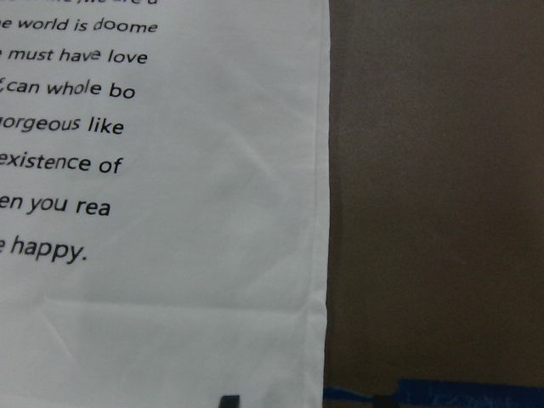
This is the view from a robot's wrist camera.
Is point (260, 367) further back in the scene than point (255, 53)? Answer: no
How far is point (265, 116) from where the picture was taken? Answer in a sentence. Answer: The distance from the camera to point (265, 116) comes out to 8.1 in.
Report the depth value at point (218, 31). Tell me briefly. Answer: The depth of point (218, 31) is 8.9 in.
